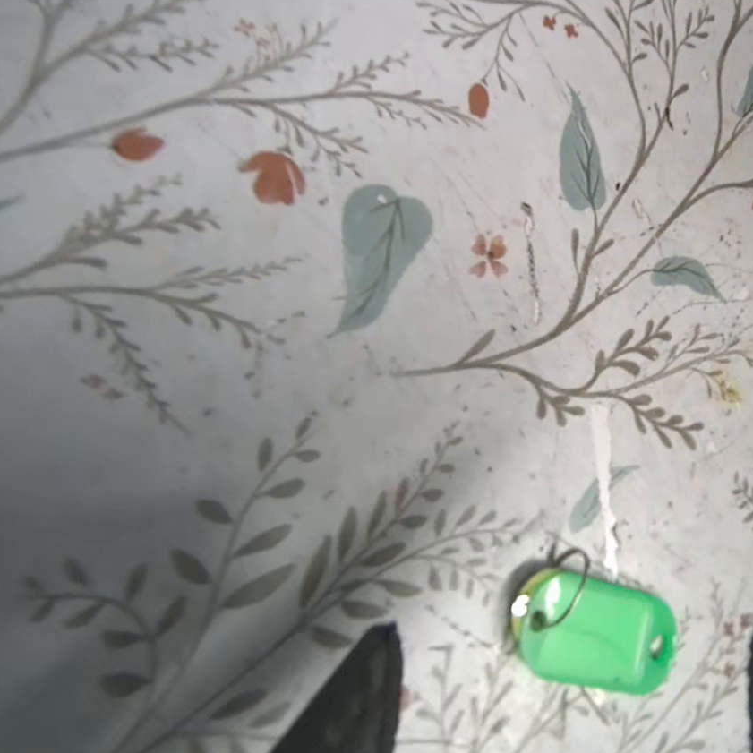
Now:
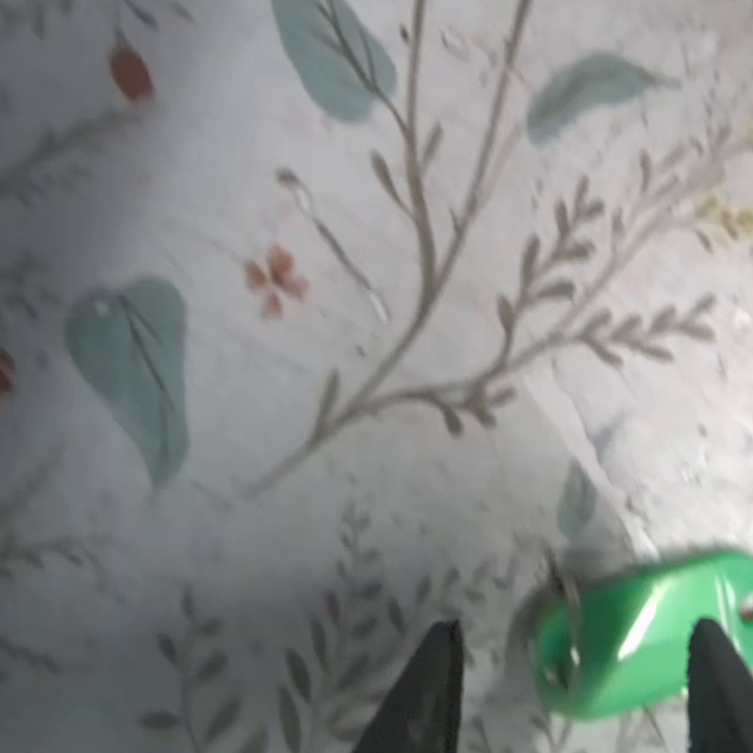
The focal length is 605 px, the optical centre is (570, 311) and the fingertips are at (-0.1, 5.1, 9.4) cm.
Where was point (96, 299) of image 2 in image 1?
[382, 191]
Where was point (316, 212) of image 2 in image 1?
[531, 237]
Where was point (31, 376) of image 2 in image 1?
[309, 205]
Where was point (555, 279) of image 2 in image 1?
[631, 360]
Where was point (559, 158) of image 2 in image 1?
[659, 297]
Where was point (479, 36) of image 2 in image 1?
[650, 213]
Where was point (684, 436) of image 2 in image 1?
[659, 501]
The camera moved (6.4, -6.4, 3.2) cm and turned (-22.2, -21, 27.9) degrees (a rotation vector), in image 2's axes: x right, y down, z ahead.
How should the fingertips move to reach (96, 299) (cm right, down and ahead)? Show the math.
Same point in image 1: (382, 191)
Lens distortion: small
With the camera's turn undone = (382, 191) rotated by (22.2, 21, -27.9) degrees = (498, 0)
Parallax in x = 498 − 96 = 402 px
Pixels from centre = 498 − 570 = -72 px
Depth = (focal length × move right − pixels from centre × move ahead) ÷ parallax = (605 × 6.4 − (-72) × 3.2) ÷ 402 = (3872 − (-230.4)) ÷ 402 = 4102.4 ÷ 402 = 10.2 cm
Right of the camera = (x − centre x) × depth ÷ focal length = (96 − 570) × 10.2 ÷ 605 = -8.0 cm
Down from the camera = (y − centre y) × depth ÷ focal length = (299 − 311) × 10.2 ÷ 605 = -0.2 cm
From the fingertips = (right, down, depth) − fingertips = (-8.0, -0.2, 10.2) − (-0.1, 5.1, 9.4) = (-7.9, -5.3, 0.8) cm
Between the fingers? no
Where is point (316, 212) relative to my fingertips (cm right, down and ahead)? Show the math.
Same point in image 1: (531, 237)
Lens distortion: small
With the camera's turn undone = (531, 237) rotated by (22.2, 21, -27.9) degrees = (661, -52)
Parallax in x = 661 − 316 = 345 px
Pixels from centre = 661 − 570 = 91 px
Depth = (focal length × move right − pixels from centre × move ahead) ÷ parallax = (605 × 6.4 − 91 × 3.2) ÷ 345 = (3872 − 291.2) ÷ 345 = 3580.8 ÷ 345 = 10.4 cm
Right of the camera = (x − centre x) × depth ÷ focal length = (316 − 570) × 10.4 ÷ 605 = -4.4 cm
Down from the camera = (y − centre y) × depth ÷ focal length = (212 − 311) × 10.4 ÷ 605 = -1.7 cm
From the fingertips = (right, down, depth) − fingertips = (-4.4, -1.7, 10.4) − (-0.1, 5.1, 9.4) = (-4.3, -6.8, 1.0) cm
Between the fingers? no
